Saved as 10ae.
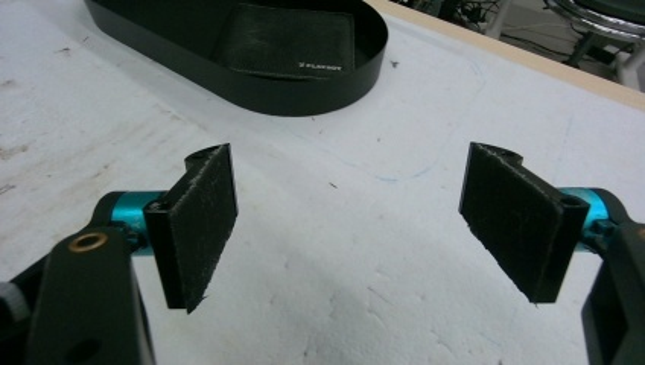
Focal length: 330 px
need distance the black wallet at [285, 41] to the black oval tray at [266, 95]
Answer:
7.4 centimeters
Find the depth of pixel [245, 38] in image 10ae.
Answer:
27.3 centimeters
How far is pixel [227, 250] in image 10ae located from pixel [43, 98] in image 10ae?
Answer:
18.8 centimeters
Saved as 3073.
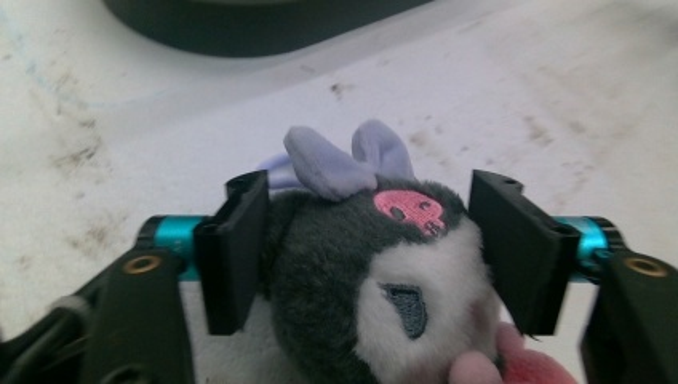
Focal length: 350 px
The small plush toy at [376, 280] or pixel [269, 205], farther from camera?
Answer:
Pixel [269, 205]
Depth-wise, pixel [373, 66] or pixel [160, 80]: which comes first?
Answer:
Pixel [160, 80]
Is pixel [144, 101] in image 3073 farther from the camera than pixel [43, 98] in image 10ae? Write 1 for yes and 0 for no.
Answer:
0
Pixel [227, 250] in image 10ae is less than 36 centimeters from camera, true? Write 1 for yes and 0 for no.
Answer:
1
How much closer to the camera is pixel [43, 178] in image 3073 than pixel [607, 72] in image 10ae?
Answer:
133.4 centimeters
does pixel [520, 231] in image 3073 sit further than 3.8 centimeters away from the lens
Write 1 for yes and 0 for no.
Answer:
1
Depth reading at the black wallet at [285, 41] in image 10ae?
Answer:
27.1 centimeters
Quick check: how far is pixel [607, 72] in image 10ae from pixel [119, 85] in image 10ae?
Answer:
192.2 centimeters
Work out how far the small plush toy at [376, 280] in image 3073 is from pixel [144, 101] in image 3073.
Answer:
13.8 centimeters
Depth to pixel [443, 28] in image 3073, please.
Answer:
23.9 centimeters
